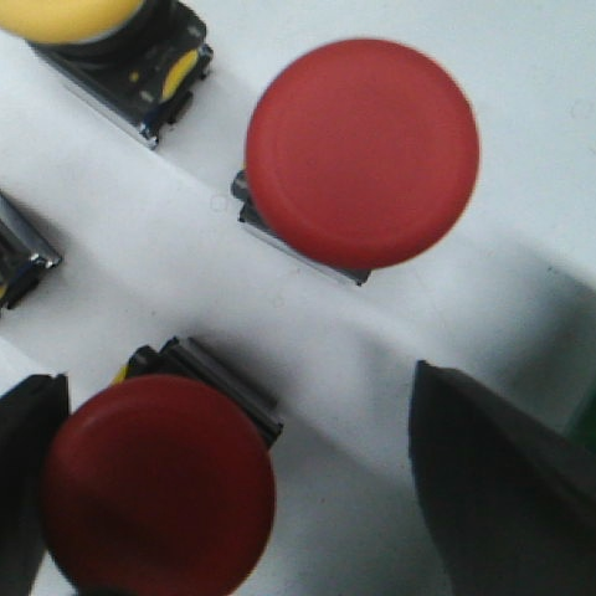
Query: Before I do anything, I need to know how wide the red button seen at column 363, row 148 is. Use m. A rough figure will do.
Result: 0.04 metres.
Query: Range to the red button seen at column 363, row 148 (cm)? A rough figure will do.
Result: 10 centimetres.
